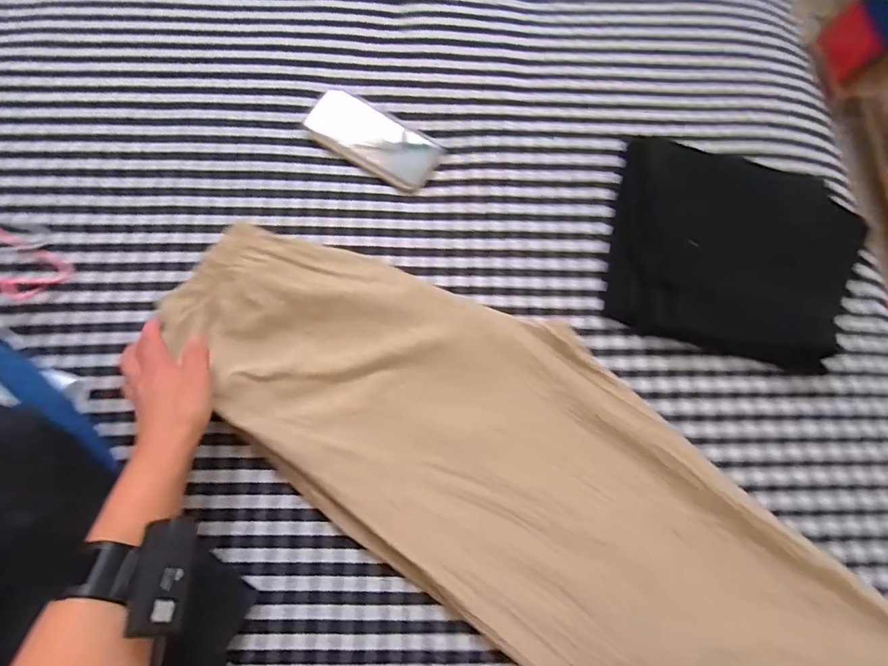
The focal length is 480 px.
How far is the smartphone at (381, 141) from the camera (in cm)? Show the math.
Opposite edges: (313, 106), (432, 174)
Physical size across the view ≈ 17.4 cm
Apparent size = √((432 - 313)² + (174 - 106)²) = 137 px
Distance = focal length · physical size / apparent size = 480 · 17.4 / 137 = 61.0 cm
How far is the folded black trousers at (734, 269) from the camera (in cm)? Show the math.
Opposite edges: (612, 218), (852, 275)
Physical size across the view ≈ 29.1 cm
Apparent size = √((852 - 612)² + (275 - 218)²) = 247 px
Distance = focal length · physical size / apparent size = 480 · 29.1 / 247 = 56.6 cm
